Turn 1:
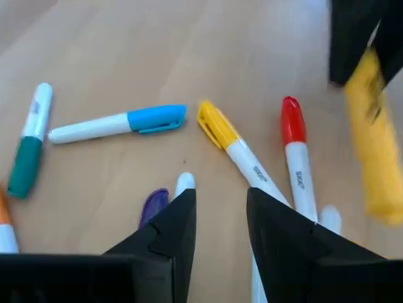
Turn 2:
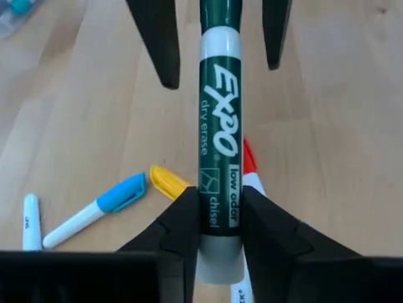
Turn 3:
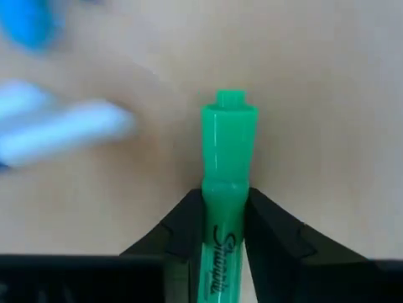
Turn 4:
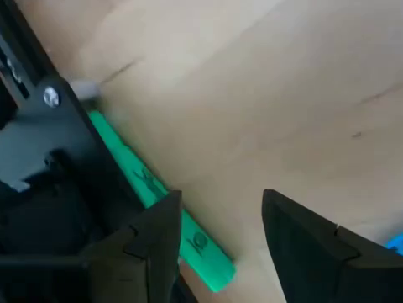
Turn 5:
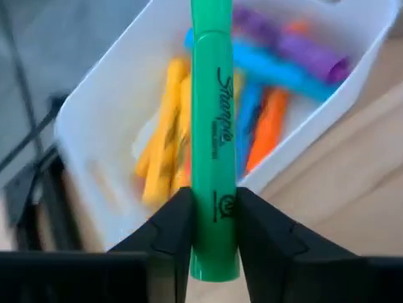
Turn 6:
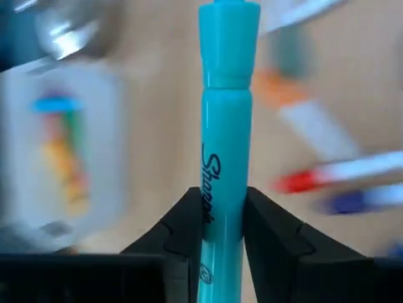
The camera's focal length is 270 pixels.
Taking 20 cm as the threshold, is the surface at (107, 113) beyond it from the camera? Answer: yes
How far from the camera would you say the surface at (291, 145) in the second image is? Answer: about 18.1 cm
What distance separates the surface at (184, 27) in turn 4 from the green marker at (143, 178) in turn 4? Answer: about 8.1 cm
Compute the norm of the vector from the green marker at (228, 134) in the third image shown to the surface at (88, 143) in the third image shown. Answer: about 5.5 cm
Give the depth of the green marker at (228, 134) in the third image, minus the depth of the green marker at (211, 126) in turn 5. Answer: -2.1 cm
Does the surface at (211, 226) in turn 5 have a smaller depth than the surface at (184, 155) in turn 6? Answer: yes
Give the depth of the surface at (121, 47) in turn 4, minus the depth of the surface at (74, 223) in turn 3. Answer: 3.2 cm
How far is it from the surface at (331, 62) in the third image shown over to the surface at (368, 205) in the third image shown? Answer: about 5.5 cm
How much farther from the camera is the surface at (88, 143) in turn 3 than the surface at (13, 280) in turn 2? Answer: 6.7 cm
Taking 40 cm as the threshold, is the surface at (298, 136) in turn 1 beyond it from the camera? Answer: no
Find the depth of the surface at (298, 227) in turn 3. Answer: about 7.2 cm
